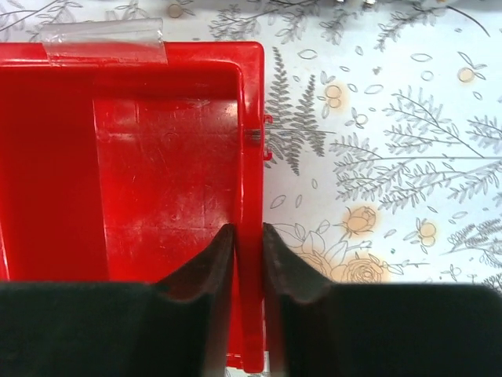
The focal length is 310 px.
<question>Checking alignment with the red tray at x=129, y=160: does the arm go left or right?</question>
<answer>left</answer>
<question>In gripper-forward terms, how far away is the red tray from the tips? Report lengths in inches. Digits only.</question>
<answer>2.2</answer>
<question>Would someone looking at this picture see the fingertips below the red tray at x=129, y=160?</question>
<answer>yes</answer>
